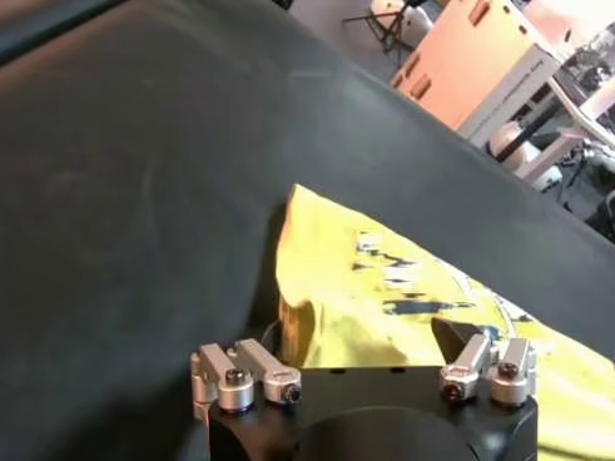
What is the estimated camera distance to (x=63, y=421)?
0.518ft

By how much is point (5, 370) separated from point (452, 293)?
24.9 centimetres

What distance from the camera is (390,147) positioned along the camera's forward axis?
16.81 inches

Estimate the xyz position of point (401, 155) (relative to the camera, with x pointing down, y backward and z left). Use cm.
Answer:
(-7.9, -42.9, -10.0)

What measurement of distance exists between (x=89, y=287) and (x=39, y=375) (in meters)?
0.041

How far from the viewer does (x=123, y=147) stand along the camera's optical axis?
250 millimetres

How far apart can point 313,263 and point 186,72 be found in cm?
18.3

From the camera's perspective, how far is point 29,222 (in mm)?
196

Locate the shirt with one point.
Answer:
(442, 313)

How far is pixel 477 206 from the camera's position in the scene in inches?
17.91

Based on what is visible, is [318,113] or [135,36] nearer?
[135,36]

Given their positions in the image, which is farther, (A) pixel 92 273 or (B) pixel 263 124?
(B) pixel 263 124

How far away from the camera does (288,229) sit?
0.890 feet

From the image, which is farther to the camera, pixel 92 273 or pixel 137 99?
pixel 137 99

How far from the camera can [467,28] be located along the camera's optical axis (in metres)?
1.336

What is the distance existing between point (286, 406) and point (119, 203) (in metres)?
0.141

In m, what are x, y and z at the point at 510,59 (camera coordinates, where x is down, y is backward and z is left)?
(-0.463, -1.068, -0.550)

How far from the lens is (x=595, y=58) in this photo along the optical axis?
2451 millimetres
